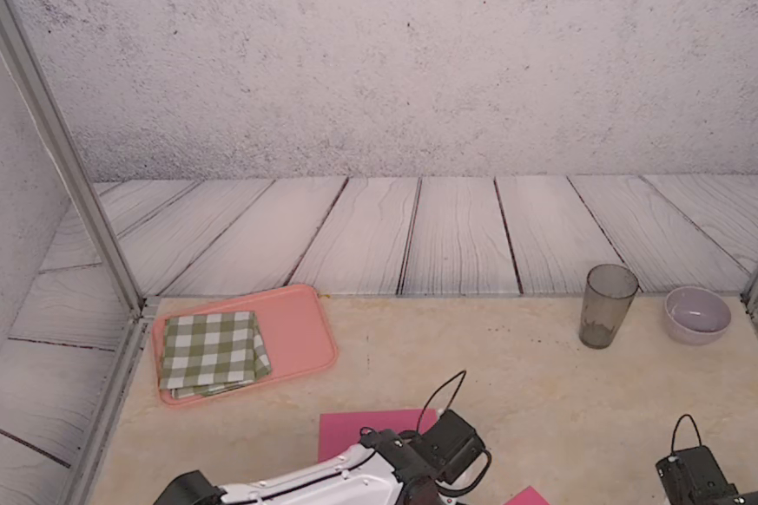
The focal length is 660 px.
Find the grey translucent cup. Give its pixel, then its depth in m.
(610, 289), 1.067 m
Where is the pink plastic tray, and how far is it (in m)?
(295, 336), 1.175 m
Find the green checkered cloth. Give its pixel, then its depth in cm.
(202, 354), 114.4 cm
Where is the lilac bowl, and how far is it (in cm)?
(691, 315), 116.3 cm
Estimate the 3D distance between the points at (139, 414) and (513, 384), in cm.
62.5
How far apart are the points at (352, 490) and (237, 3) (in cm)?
68.6
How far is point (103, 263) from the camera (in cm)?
117.1
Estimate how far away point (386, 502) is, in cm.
61.4
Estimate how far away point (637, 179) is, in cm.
109.3
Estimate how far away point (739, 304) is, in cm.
123.9
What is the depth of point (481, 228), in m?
1.167
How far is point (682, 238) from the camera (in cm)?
118.5
